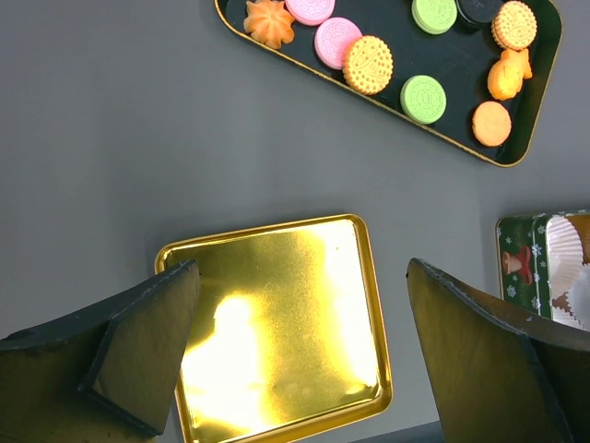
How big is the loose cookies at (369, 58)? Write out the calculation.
Physical span: about 4.9 cm
Edge pixels: (361, 92), (375, 37)
Span in pixels = sqrt((375 - 361)^2 + (92 - 37)^2) = 57 px
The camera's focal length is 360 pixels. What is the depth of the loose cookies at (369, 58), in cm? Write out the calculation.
Distance = focal length * physical span / span in pixels = 360 * 4.9 / 57 = 30.9 cm
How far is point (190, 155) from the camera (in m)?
0.288
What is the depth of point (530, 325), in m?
0.079
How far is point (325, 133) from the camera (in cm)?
31.7
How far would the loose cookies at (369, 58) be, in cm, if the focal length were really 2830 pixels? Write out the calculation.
Distance = focal length * physical span / span in pixels = 2830 * 4.9 / 57 = 243.3 cm
